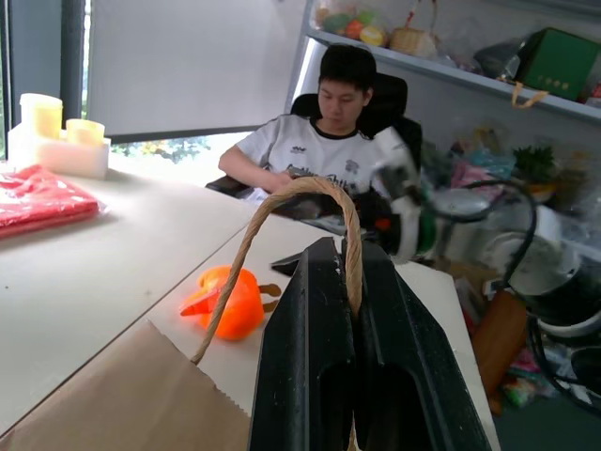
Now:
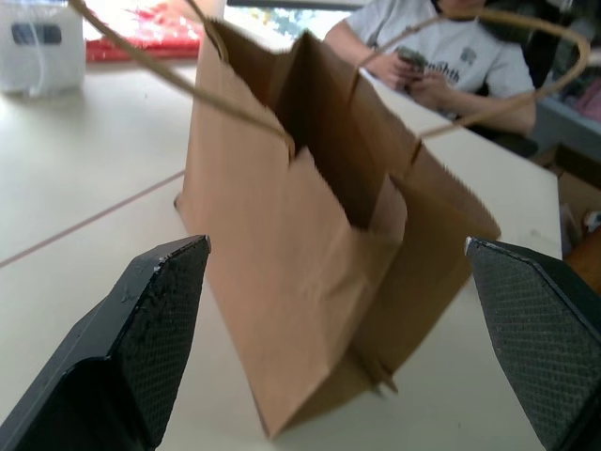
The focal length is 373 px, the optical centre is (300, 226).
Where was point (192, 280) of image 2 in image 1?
on the gripper
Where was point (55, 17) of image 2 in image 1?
out of view
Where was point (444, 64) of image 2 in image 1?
[333, 176]
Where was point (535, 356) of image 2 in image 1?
on the gripper
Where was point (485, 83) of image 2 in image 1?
[371, 187]
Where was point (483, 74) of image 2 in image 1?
[367, 180]
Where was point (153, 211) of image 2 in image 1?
out of view
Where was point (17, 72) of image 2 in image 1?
out of view
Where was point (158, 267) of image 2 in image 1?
on the gripper
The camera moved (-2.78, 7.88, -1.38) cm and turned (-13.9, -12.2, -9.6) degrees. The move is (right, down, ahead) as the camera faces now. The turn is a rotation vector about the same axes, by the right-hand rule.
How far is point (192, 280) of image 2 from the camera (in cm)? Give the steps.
Same point in image 1: it moves with the camera, so can't triangulate
Depth by eye ≈ 8.7 cm
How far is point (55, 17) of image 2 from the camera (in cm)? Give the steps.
Same point in image 1: out of view, so can't triangulate
Depth by eye ≈ 33.9 cm
